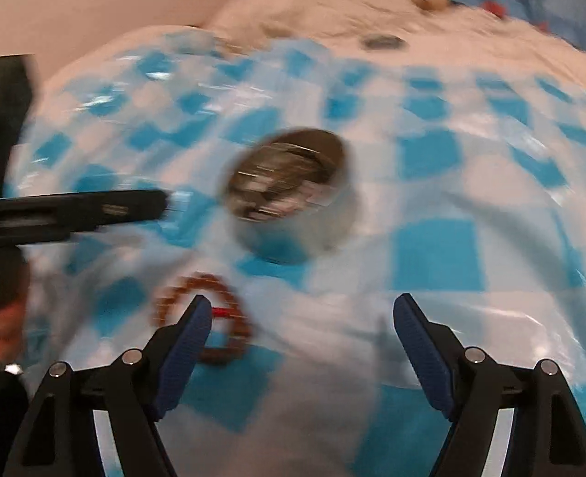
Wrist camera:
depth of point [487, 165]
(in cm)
16.3
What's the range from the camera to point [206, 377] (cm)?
14.5
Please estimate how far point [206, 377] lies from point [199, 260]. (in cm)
9.7
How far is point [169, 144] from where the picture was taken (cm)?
29.9
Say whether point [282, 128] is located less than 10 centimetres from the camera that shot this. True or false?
false
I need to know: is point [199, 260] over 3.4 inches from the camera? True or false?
true
